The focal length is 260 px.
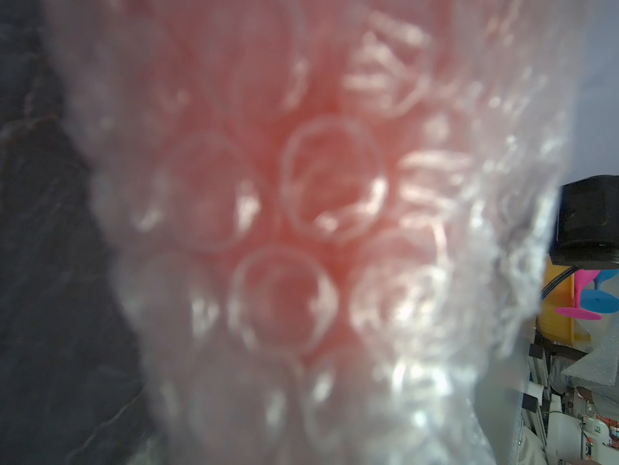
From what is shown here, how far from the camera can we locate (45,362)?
75 millimetres

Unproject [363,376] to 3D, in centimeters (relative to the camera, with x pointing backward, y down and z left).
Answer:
(-9.8, 5.1, -2.0)

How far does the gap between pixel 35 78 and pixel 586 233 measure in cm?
36.9

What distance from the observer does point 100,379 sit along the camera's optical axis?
8.2 centimetres

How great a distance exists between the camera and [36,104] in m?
0.072

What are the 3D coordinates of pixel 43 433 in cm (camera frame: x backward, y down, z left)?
(-7.5, 5.1, 7.2)

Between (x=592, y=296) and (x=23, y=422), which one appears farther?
(x=592, y=296)

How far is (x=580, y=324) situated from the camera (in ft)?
1.803

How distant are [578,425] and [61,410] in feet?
3.460

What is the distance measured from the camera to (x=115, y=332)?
8.4 centimetres

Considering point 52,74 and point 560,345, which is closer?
point 52,74

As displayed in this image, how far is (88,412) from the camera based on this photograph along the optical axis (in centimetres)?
8.1

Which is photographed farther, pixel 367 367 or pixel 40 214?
pixel 367 367

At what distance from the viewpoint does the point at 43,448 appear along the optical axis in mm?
75

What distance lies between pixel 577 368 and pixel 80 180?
0.826 m

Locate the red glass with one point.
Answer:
(313, 181)

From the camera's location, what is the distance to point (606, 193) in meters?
0.223

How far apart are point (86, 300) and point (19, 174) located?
0.114 ft
